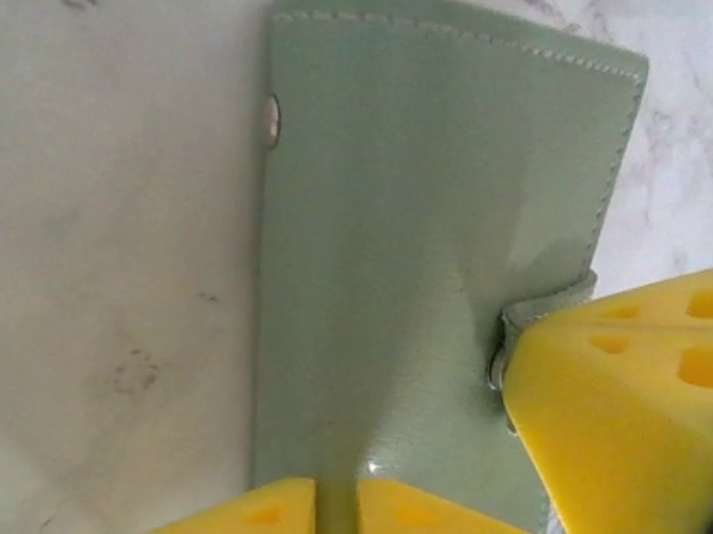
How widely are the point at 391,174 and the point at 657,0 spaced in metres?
0.133

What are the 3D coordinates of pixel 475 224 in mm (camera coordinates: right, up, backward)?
(16, 6, -94)

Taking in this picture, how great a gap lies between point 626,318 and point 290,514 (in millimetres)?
58

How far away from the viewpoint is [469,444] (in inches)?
4.37

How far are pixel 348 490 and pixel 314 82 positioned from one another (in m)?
0.055

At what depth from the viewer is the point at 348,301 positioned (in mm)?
86

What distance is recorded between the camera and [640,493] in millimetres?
79

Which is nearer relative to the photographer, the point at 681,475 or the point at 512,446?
the point at 681,475

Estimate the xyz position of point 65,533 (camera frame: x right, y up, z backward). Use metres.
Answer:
(-0.037, -0.034, -0.082)

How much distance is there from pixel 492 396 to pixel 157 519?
0.056 meters

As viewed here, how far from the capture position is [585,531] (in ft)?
0.291

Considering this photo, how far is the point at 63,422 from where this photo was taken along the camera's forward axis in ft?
0.256

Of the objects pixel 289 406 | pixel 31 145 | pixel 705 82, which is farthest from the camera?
pixel 705 82

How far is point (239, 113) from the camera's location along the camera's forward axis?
0.087 meters

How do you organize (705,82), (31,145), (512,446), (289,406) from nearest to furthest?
(31,145) < (289,406) < (512,446) < (705,82)

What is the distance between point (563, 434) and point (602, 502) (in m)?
0.011

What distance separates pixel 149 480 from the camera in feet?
0.295

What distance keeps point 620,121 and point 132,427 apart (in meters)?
0.091

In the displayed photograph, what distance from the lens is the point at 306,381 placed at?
89 millimetres

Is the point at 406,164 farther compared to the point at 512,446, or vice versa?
the point at 512,446

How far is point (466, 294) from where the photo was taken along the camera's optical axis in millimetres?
98

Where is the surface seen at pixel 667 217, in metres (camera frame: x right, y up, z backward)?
(0.105, 0.016, -0.229)

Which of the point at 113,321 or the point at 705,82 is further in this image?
the point at 705,82
